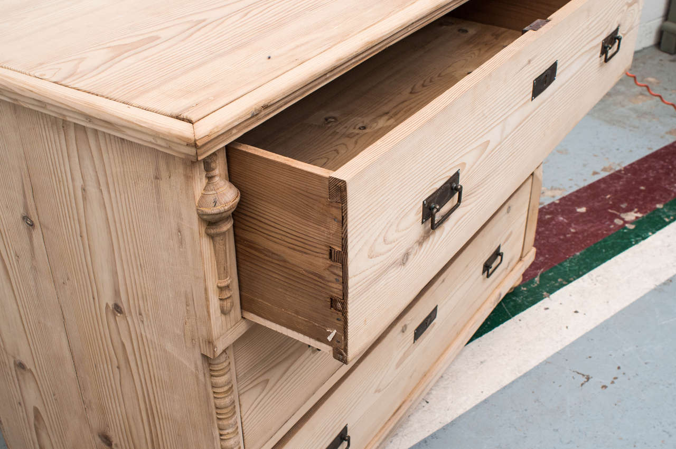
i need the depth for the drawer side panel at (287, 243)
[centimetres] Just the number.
138
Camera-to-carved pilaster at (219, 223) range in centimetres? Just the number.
137
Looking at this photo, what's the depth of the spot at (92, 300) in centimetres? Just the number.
156
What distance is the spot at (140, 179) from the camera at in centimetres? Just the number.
137
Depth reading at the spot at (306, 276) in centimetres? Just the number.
138
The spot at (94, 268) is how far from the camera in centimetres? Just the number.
152
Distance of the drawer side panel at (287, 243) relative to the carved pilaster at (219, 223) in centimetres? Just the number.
9
